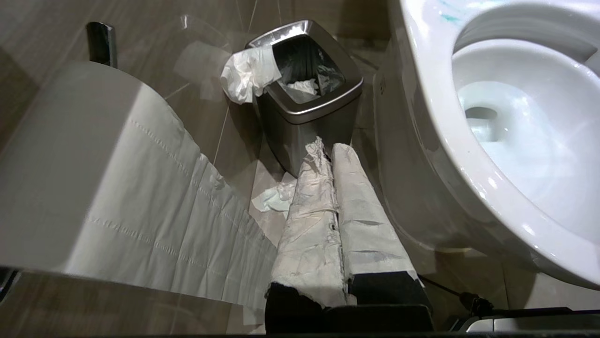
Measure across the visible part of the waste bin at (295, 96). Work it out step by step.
Actual span ≈ 22.0 cm
Endpoints: (259, 116), (355, 65)
Span in the image = √((355 − 259)² + (116 − 65)²) = 109 px
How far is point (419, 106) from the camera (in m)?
0.420
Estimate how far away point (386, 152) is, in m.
0.773
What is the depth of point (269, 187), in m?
0.801
